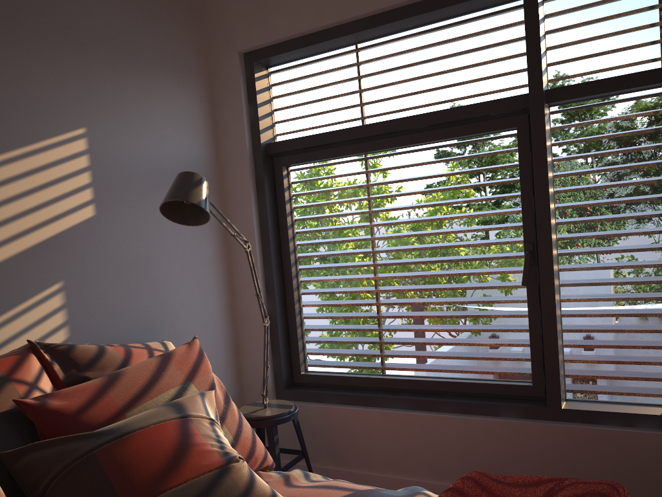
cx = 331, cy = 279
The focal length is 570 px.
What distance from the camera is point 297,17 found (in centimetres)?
290

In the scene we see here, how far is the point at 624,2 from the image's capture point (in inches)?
92.5

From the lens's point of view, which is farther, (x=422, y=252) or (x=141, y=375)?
(x=422, y=252)

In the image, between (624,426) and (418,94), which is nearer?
(624,426)

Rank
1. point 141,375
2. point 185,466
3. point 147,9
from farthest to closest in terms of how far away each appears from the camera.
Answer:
point 147,9 → point 141,375 → point 185,466

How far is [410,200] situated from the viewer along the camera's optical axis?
2890mm

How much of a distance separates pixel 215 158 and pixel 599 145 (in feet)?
6.38

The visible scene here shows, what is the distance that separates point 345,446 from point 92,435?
165 cm

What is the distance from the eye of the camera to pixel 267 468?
211 cm

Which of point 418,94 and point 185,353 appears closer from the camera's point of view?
point 185,353

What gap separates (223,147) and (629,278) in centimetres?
216

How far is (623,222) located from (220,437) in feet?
6.15

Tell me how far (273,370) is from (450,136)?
159cm

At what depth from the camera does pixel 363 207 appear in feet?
9.91

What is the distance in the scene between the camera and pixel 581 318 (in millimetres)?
2556

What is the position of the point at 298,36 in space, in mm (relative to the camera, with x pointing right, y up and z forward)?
(-169, 1256, 2957)

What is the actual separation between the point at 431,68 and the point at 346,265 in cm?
107

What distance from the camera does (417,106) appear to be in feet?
9.26

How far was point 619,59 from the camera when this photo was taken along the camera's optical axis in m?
2.38

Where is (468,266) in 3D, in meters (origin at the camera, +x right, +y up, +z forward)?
(0.67, 0.07, 2.78)

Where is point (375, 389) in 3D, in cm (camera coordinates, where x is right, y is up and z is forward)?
(24, -59, 307)

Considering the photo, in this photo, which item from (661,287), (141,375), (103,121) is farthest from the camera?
(103,121)

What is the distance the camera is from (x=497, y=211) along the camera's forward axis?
8.81 feet
